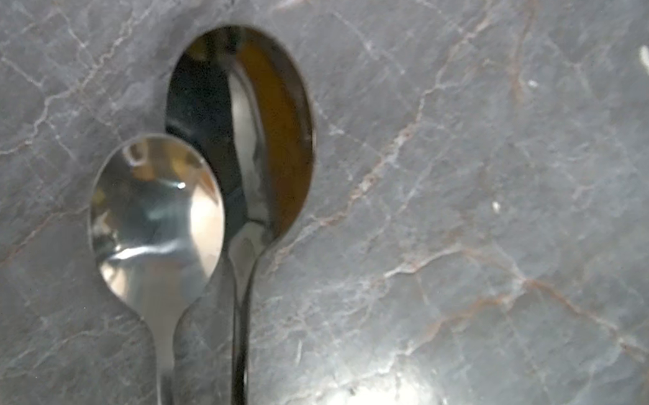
What's the camera depth reading for pixel (x=400, y=302)? Answer in a sentence.
Along the camera's viewing axis, pixel (x=400, y=302) is 13.2 cm out.

Is the camera more than 20 cm away from pixel (x=61, y=42)?
Nope

How far away from the viewer does pixel (x=414, y=15) sit? Answer in a sentence.
The range from the camera to pixel (x=414, y=15) is 13.2 cm.

Is it pixel (x=581, y=324) or pixel (x=359, y=126) that's closer to the camera? Answer in a sentence.
Depth-wise, of pixel (x=581, y=324) and pixel (x=359, y=126), the nearer is pixel (x=359, y=126).

